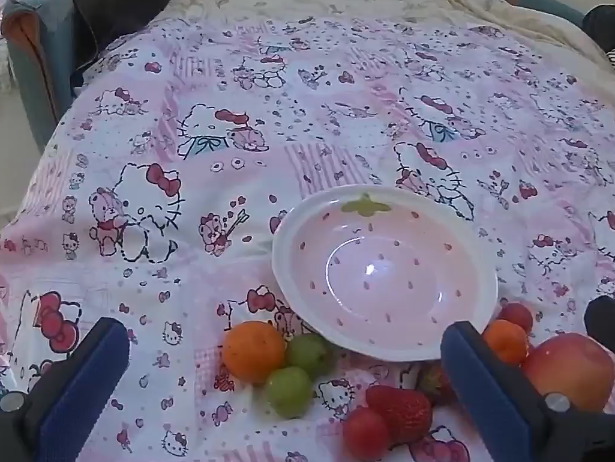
Q: I need the orange at x=252, y=347 at the pink plate at x=379, y=268. Do I move it left or right in the picture?
A: right
Q: To get the orange at x=252, y=347 to the pink plate at x=379, y=268, which way does it have to go in the frame: down or up?
A: up
Q: What is the depth of the pink plate at x=379, y=268 relative to the green fruit at x=289, y=386, as seen from the camera: closer or farther?
A: farther
Q: Is the orange at x=252, y=347 broader than 2 centimetres? Reply YES or NO.
A: YES
